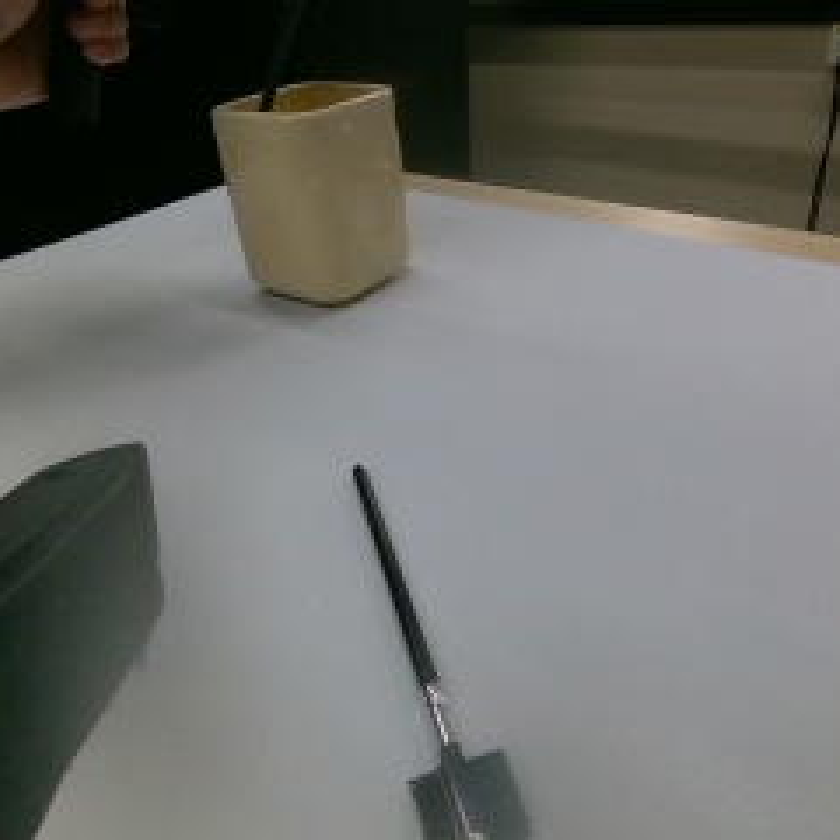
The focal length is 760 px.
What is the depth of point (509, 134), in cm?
173.4
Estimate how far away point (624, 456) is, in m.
0.30
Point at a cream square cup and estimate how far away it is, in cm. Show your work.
Location: (313, 155)
Edge pixels: (232, 205), (399, 182)
Size in pixels = √((399 − 232)² + (205 − 182)²) = 169 px
Real size ≈ 9.6 cm
Distance = focal length × real size / size in pixels = 760 × 9.6 / 169 = 43.2 cm
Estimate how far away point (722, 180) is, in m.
1.50
